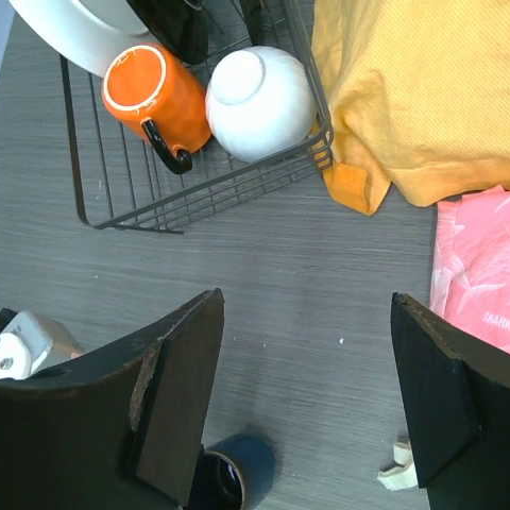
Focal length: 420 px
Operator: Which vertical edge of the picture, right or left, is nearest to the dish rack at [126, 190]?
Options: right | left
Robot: left
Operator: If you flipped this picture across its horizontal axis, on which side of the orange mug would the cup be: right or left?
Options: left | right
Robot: right
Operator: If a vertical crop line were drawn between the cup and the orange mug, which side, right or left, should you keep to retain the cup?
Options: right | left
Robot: right
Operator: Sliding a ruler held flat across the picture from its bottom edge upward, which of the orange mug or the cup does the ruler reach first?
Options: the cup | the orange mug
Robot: the cup
